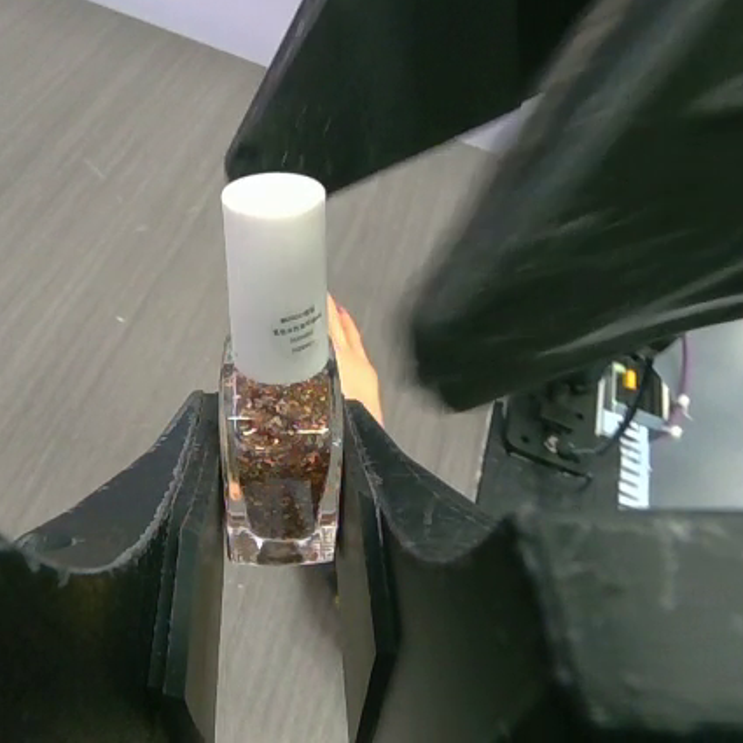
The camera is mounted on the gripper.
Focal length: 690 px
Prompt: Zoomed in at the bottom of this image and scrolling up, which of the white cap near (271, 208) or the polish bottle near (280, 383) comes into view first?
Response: the polish bottle

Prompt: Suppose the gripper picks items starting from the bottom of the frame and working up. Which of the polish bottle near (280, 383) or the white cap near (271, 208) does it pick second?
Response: the white cap

